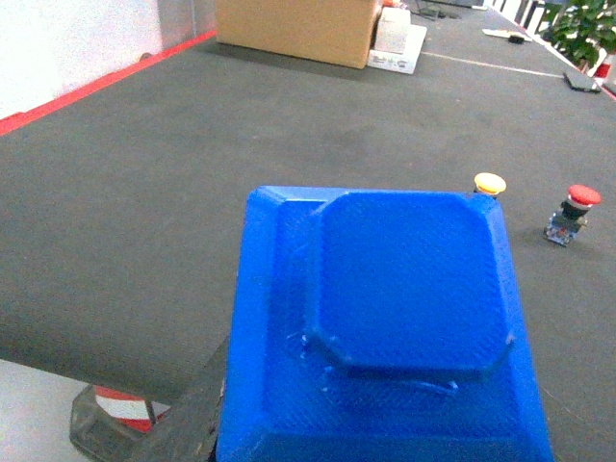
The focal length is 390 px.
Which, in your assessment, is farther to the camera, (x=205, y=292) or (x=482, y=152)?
(x=482, y=152)

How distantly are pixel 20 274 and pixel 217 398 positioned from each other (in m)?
0.448

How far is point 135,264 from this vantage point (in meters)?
0.434

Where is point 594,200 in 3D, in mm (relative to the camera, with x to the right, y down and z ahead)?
(357, -53, 496)

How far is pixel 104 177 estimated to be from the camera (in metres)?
0.561

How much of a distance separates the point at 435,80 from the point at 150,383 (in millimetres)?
1099

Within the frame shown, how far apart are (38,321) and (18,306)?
1.22 inches

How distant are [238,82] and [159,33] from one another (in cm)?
30.6

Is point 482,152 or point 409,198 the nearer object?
point 409,198

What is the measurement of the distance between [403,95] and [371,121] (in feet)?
0.720

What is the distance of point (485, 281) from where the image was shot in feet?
0.203

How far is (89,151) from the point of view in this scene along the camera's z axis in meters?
0.612

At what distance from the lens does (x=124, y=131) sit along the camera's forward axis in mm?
678

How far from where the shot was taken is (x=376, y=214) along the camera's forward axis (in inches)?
2.50

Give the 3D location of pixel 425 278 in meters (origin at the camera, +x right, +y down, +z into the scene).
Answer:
(0.017, 0.006, 0.062)

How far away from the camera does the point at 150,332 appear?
37.2cm

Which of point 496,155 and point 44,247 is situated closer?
point 44,247

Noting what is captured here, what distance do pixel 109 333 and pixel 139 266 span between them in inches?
3.50

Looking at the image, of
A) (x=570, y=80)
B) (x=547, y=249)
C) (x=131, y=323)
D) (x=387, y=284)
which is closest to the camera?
(x=387, y=284)

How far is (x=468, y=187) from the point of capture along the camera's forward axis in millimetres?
652

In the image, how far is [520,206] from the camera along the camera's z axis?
2.025 feet

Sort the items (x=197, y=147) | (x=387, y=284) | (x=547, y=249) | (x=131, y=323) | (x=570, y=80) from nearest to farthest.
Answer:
(x=387, y=284) → (x=131, y=323) → (x=547, y=249) → (x=197, y=147) → (x=570, y=80)

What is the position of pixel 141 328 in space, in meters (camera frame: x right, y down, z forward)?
(-0.169, 0.084, 0.374)
